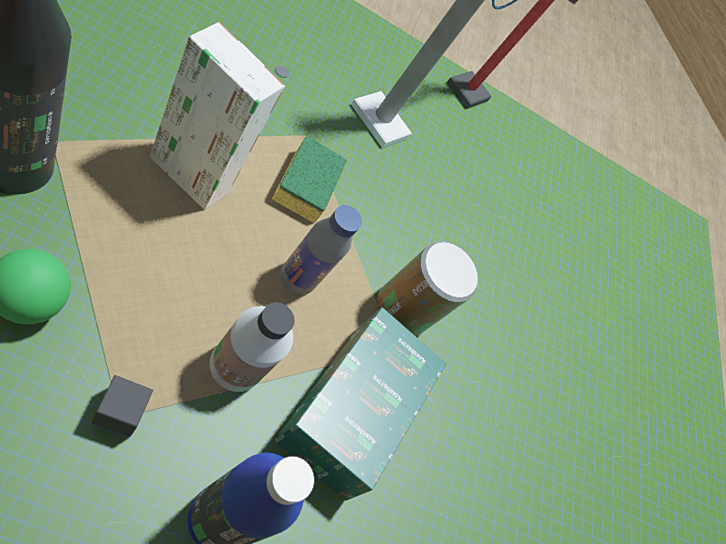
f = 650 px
Please determine how far apart the cube @ (122, 406) and the sponge @ (309, 179) are. I need it in mm.
343
am i right that the point at (378, 319) is further from camera than the cube @ (122, 406)
Write 1 for yes and 0 for no.
1
In this image, which is closer: the sponge @ (309, 179) or the box @ (362, 405)?
box
Let me know the depth of the point at (288, 444). I need it in mm.
637
Camera distance of the point at (212, 199), in mm?
725
please estimate depth for the bottle @ (252, 346)
I need it in mm.
578
